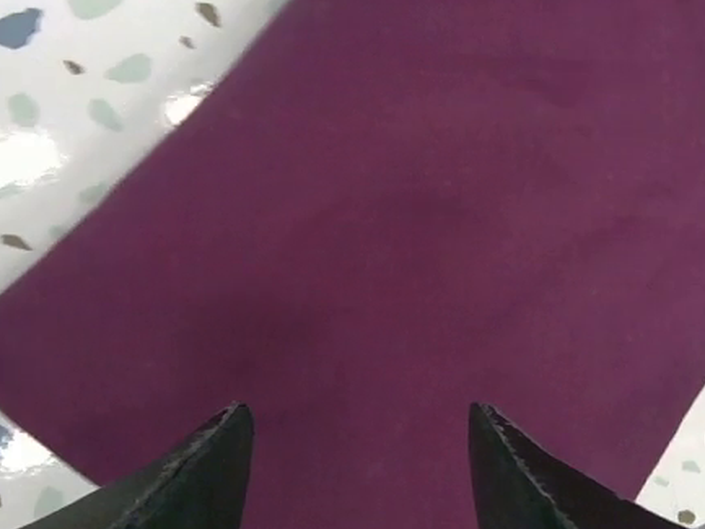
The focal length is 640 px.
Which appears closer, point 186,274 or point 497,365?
point 186,274

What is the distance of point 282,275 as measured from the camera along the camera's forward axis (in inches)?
10.07

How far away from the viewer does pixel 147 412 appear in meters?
0.243

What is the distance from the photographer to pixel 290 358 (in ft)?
0.849

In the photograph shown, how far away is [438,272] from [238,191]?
0.298 ft

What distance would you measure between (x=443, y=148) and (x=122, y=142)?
12.8 cm

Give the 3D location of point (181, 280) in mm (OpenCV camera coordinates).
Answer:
(-64, 7, 246)

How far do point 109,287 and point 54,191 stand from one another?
43 millimetres

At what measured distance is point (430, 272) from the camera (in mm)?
274

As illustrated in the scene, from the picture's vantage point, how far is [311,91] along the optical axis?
0.255m

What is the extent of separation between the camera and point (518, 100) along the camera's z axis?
27.9cm

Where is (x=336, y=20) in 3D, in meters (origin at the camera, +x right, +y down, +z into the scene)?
(-0.006, -0.095, 0.256)

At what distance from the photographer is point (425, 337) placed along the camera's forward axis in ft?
0.906

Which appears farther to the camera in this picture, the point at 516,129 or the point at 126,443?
the point at 516,129

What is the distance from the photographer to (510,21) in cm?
27.5

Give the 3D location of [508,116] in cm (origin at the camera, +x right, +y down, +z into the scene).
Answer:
(6.9, -6.5, 27.8)

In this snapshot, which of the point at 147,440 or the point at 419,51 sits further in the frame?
the point at 419,51

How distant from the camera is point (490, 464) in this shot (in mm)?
117

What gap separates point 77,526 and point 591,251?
0.889ft

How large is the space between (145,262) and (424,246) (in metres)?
0.112

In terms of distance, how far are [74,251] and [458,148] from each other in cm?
15.7
